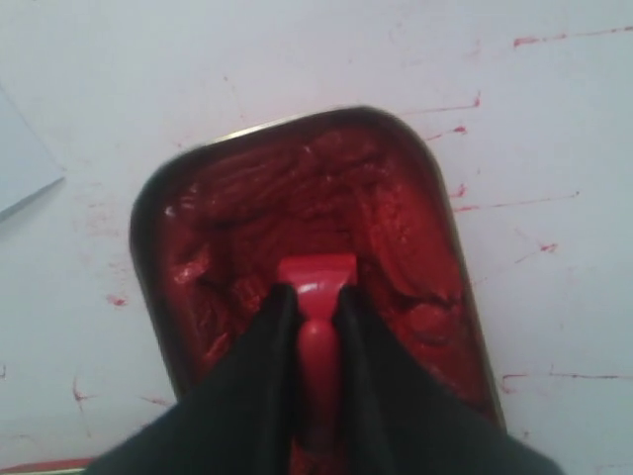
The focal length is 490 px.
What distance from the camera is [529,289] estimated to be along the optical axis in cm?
12.0

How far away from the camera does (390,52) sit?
11.3 cm

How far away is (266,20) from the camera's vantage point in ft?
0.375

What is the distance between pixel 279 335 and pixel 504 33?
0.083m

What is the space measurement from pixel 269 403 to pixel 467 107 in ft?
0.262

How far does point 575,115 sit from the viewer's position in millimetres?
113

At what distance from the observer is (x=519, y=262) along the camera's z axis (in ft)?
0.392

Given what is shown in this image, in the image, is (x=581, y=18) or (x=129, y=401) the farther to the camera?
(x=129, y=401)

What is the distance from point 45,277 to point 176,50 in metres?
0.068

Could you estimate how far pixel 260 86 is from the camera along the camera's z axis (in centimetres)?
11.7

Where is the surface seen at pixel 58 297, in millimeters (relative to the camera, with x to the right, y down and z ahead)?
(-68, 21, 130)

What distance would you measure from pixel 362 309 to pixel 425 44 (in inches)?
2.44

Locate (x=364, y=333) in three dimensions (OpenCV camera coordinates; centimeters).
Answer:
(0.9, 2.2, 9.2)

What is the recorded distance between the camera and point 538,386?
0.124 meters

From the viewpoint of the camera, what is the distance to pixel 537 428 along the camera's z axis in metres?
0.126

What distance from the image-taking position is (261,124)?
0.118 metres

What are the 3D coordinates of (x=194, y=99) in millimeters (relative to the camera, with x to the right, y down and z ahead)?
(-29, -28, 118)

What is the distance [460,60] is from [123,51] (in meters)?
0.080

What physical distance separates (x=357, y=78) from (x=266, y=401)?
2.97 inches
